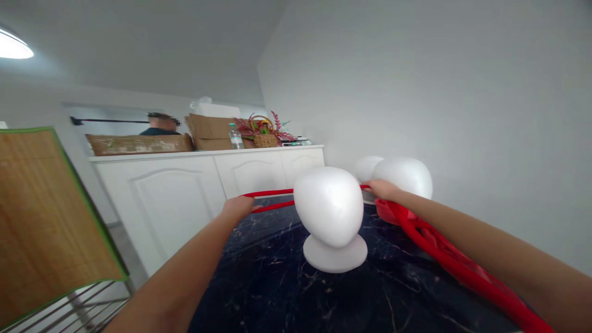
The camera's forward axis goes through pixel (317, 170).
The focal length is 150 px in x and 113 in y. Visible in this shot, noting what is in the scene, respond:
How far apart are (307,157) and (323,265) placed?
0.930 metres

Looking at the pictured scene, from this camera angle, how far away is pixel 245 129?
0.975 metres

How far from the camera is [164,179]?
715 mm

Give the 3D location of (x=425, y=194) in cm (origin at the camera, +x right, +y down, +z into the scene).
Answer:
(32.5, 9.5, 43.8)

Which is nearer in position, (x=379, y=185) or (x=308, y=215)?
(x=308, y=215)

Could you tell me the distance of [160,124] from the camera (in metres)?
1.561

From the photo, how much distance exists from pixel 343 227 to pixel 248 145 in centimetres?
95.7

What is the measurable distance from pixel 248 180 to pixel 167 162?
15.36 inches

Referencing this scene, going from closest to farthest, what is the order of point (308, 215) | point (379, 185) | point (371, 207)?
point (308, 215) → point (379, 185) → point (371, 207)

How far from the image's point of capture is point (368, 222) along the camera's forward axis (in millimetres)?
509

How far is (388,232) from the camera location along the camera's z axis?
44.6 cm

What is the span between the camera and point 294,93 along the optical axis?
1388mm

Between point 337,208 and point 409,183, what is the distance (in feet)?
1.035

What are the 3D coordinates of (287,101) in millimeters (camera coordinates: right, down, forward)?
(-310, -927, 1457)

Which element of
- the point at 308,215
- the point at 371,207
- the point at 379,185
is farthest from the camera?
the point at 371,207

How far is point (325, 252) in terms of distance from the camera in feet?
1.130

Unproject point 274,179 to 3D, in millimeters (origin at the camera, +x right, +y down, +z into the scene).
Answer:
(-309, 82, 1021)

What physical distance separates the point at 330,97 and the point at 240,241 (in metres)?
1.298

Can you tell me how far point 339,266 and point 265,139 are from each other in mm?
925

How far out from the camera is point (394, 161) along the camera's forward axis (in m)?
0.496

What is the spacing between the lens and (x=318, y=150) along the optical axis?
122.5cm

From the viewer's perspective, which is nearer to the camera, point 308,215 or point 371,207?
point 308,215
